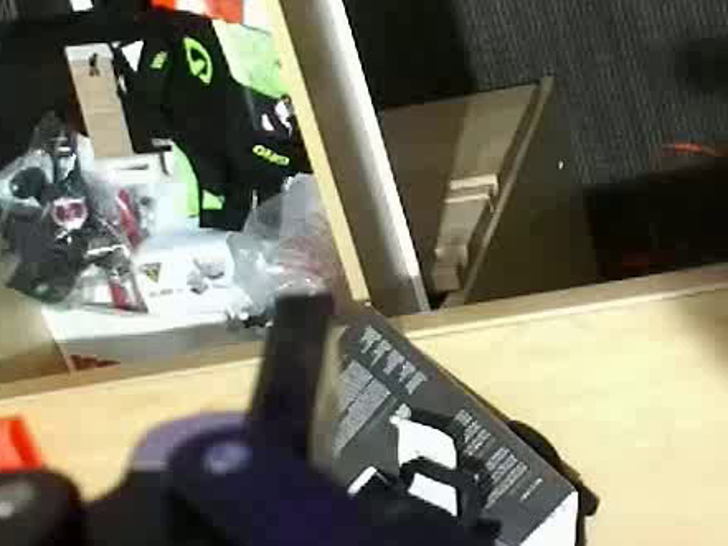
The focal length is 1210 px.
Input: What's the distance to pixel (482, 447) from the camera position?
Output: 68.8 cm
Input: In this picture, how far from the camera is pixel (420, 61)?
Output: 140.8 cm
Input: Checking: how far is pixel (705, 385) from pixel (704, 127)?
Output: 76.4 cm
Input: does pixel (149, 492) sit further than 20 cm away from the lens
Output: nope
